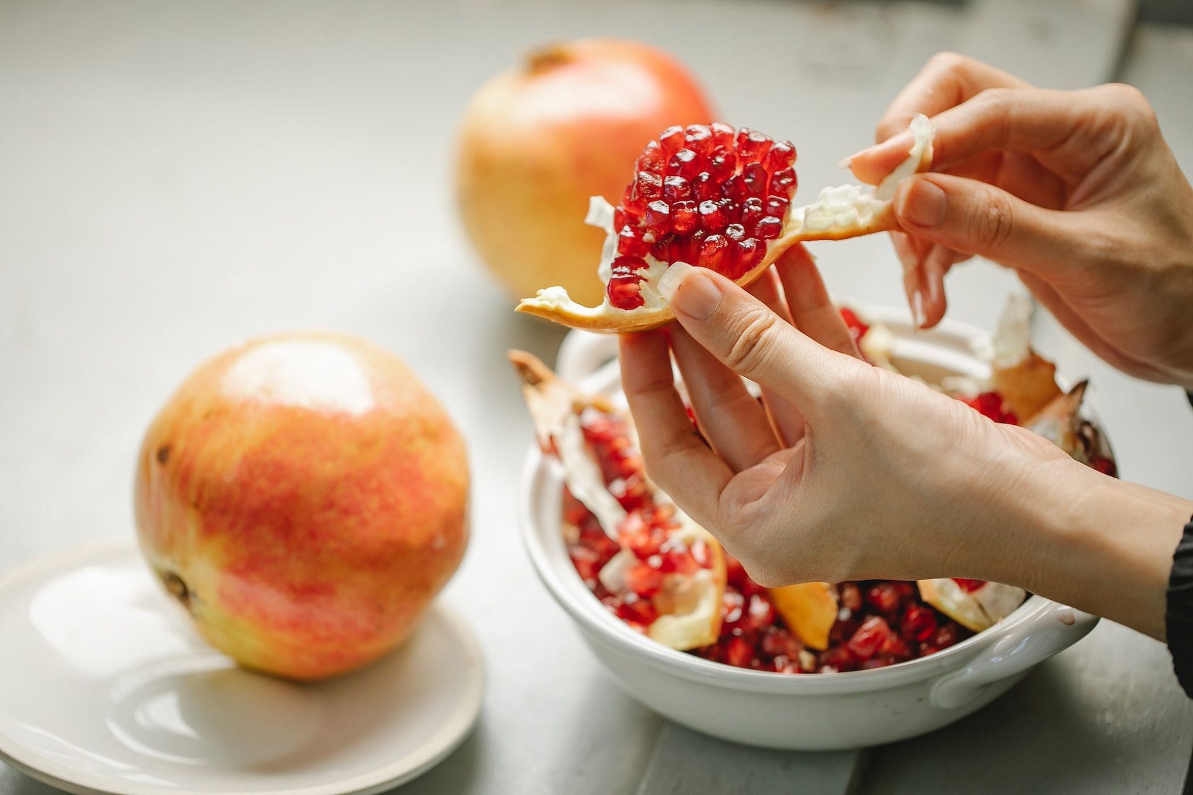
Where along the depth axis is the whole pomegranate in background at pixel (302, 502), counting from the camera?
18.9 inches

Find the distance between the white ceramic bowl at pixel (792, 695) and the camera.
17.5 inches

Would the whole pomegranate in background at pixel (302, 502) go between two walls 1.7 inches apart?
no

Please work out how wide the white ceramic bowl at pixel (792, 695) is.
5.7 inches

